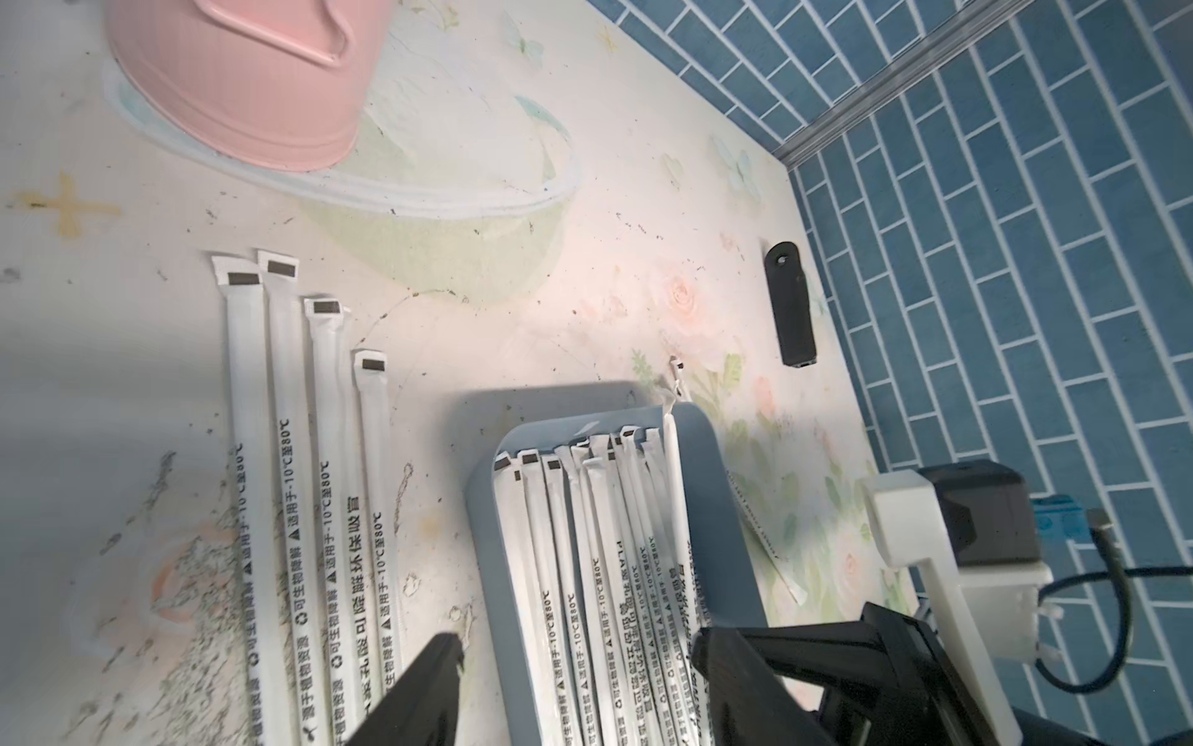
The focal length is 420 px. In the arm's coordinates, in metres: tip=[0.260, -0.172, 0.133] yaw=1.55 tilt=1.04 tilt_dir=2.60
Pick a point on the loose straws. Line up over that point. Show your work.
Loose straws: at (290, 483)
Spot straight below the gripper: (401, 608)
Error right in the image ≈ -0.050 m
Error up in the image ≈ 0.044 m
Image right, in the arm's axes = (cos(yaw), sin(yaw)) = (cos(1.55), sin(1.55)) = (0.021, 1.000)
Image up, in the arm's axes = (-sin(yaw), cos(yaw)) = (-1.000, 0.021)
Move = error right × image right + error up × image up = -0.050 × (0.021, 1.000) + 0.044 × (-1.000, 0.021) = (-0.045, -0.049) m
Target = tip + move = (0.260, -0.172) + (-0.045, -0.049) = (0.215, -0.221) m
Distance to move = √((-0.045)² + (-0.049)²) = 0.067 m
Lined up to begin with (within 0.02 m)? 0.067 ≥ 0.02, so no
